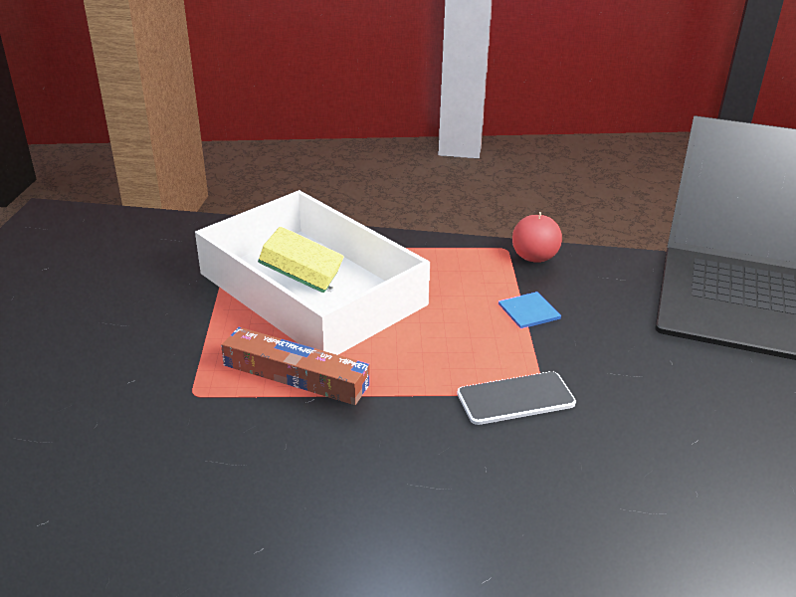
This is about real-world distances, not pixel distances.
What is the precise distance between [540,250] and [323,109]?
2501 mm

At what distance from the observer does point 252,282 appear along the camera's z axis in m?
1.213

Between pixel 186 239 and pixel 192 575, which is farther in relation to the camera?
pixel 186 239

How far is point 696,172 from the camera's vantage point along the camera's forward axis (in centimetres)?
137.8

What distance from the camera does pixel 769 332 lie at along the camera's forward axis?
120.2 centimetres

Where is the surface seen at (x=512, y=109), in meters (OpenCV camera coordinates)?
(0.503, -0.825, 3.726)

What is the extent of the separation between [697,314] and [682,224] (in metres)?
0.210

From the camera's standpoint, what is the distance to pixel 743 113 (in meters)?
3.503

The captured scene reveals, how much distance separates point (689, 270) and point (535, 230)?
0.250 metres

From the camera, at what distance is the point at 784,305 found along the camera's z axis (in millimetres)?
1257

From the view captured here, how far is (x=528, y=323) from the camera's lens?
1220mm

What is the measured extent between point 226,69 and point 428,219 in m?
1.116

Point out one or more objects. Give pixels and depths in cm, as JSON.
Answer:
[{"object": "tile", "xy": [528, 309], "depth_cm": 124.9}, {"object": "phone", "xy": [515, 397], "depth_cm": 108.4}]

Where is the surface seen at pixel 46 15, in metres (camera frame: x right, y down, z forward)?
(-1.383, -1.113, 3.347)

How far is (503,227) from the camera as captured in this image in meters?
3.111

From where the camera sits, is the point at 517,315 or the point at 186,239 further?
the point at 186,239

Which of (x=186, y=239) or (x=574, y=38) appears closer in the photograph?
(x=186, y=239)

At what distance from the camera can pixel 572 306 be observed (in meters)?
1.268
